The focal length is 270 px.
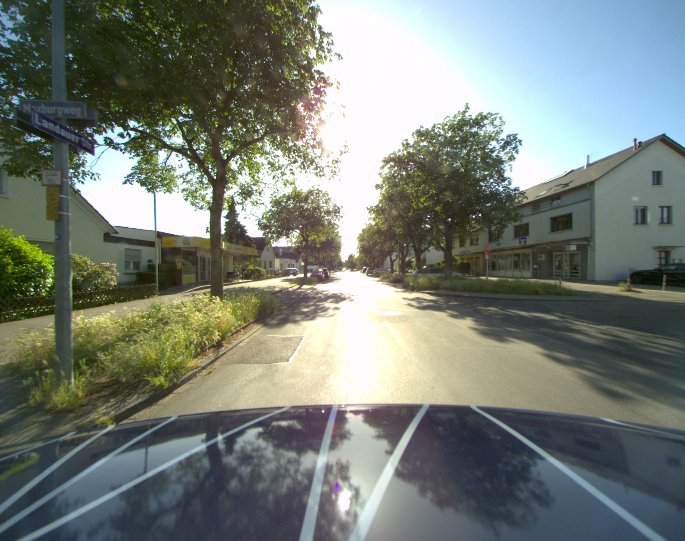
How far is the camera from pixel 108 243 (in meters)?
13.7

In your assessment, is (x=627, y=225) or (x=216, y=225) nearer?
(x=216, y=225)

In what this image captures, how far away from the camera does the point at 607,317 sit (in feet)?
27.8

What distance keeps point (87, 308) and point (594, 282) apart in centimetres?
2954

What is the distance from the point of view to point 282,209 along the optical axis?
24452mm

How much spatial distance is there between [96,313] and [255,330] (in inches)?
262

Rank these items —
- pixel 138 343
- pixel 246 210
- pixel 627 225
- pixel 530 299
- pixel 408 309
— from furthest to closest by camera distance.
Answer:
pixel 627 225 → pixel 530 299 → pixel 246 210 → pixel 408 309 → pixel 138 343

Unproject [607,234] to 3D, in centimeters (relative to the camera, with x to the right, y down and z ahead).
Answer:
(1906, -263, 1989)

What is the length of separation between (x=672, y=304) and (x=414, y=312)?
10710mm

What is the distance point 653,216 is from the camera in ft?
65.9

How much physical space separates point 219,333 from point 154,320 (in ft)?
8.21

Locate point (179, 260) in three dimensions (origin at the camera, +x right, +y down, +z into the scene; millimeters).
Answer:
(-11214, -704, 18006)

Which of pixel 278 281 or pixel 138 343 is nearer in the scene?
pixel 138 343

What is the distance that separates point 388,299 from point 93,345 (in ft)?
35.6

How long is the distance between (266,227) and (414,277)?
15.0 meters

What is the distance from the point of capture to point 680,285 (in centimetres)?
1642

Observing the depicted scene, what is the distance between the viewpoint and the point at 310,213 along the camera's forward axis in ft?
89.0

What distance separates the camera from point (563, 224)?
2313 centimetres

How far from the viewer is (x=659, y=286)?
57.2ft

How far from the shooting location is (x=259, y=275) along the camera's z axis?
29.5 metres

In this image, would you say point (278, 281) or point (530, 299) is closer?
point (530, 299)

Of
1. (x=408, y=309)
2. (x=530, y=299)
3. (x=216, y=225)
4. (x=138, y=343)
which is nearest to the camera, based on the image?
(x=138, y=343)

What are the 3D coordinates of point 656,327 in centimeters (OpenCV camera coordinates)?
(810, 148, 716)
